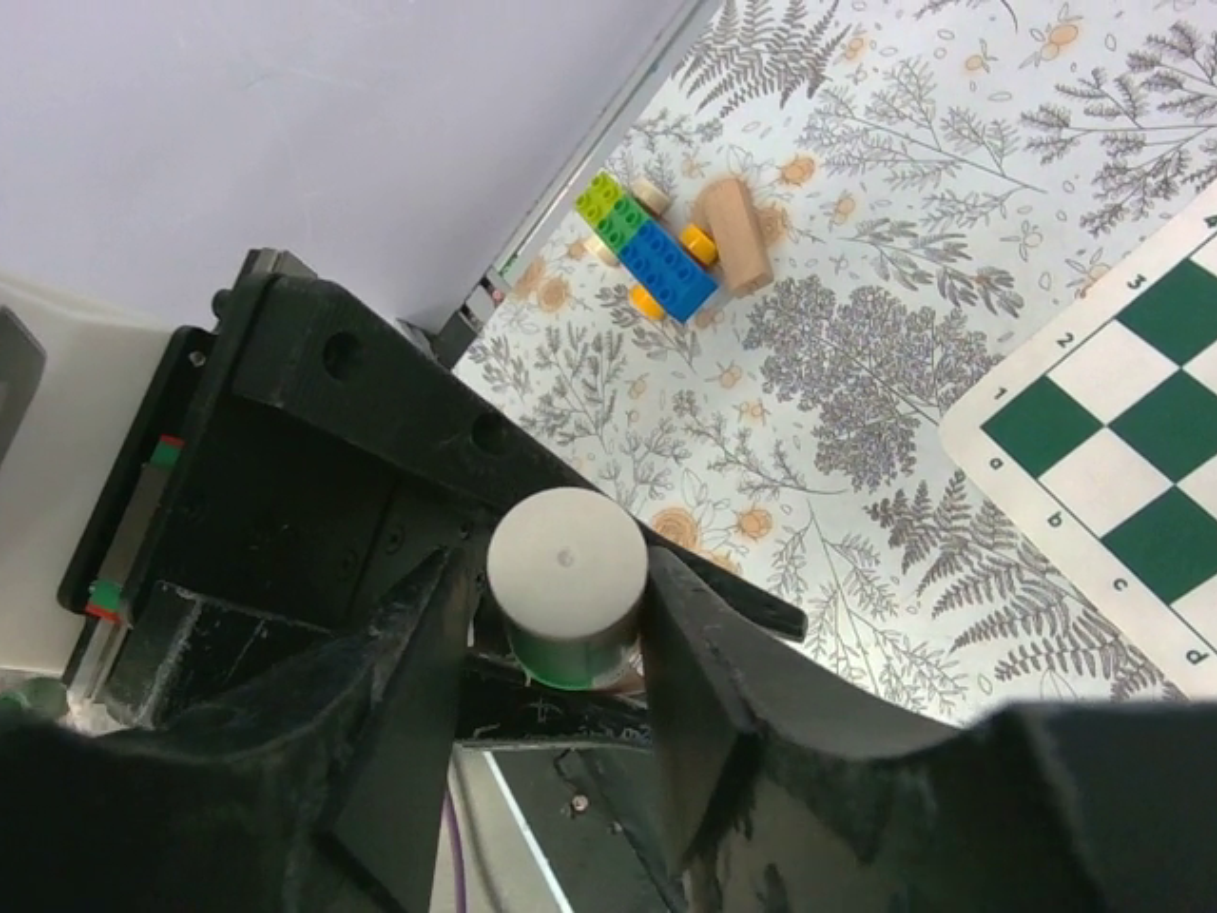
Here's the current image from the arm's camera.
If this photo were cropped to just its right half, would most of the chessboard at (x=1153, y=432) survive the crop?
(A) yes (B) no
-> (A)
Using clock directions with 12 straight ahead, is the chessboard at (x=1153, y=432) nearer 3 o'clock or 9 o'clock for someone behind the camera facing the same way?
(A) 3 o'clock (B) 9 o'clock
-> (A)
